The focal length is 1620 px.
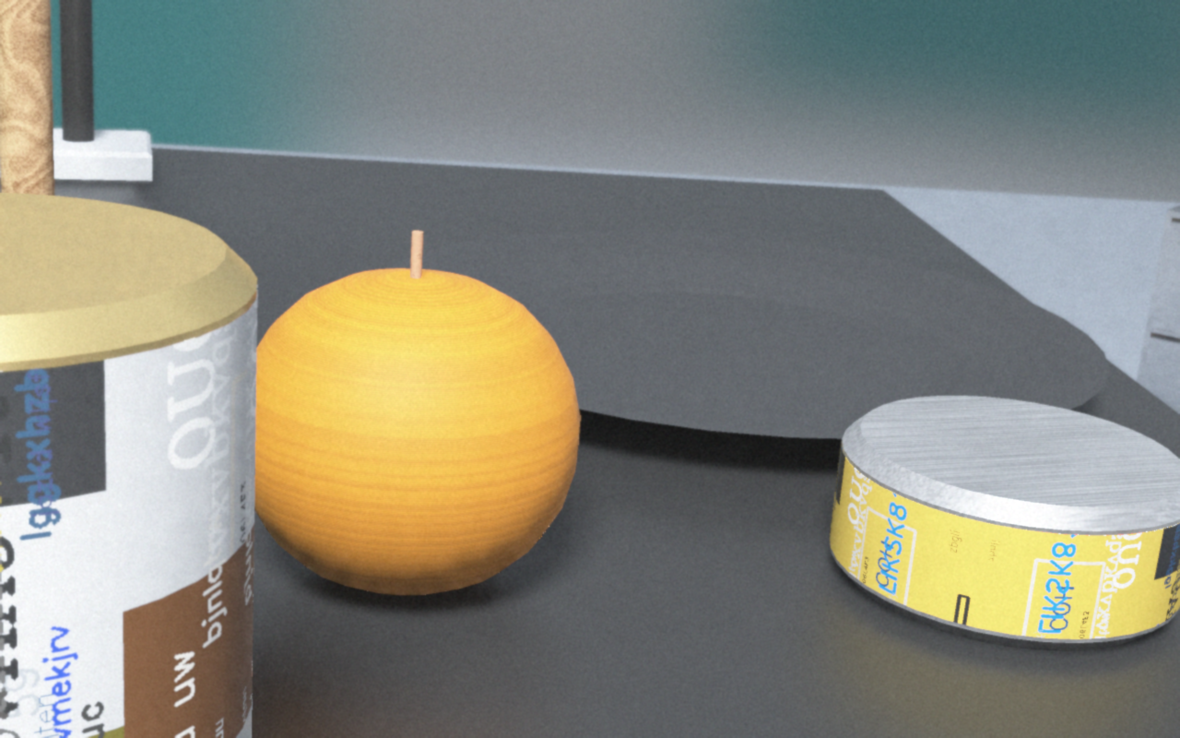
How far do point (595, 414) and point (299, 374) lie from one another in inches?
6.87

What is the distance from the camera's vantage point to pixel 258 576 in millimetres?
374

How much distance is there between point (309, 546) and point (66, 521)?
0.542ft

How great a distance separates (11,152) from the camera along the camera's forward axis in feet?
1.238

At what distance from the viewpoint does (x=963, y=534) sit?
14.17 inches

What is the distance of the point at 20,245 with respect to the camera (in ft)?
0.674

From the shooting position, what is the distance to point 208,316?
0.634 feet

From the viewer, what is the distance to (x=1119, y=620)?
1.193ft

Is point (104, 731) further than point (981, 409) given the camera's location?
No

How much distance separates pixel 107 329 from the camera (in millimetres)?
181

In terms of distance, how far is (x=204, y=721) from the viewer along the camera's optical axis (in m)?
0.207

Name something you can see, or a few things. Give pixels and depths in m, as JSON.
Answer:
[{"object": "can", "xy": [1009, 521], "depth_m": 0.355}]

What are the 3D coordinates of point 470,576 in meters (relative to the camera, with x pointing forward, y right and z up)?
(0.353, -0.026, -0.045)

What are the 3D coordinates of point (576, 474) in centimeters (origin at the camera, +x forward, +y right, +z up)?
(45.1, -0.4, -2.9)

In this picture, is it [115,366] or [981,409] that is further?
[981,409]

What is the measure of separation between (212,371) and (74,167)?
61.4cm

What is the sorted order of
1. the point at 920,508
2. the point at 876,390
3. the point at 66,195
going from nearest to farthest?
1. the point at 920,508
2. the point at 876,390
3. the point at 66,195

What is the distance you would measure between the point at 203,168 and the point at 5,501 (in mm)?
673
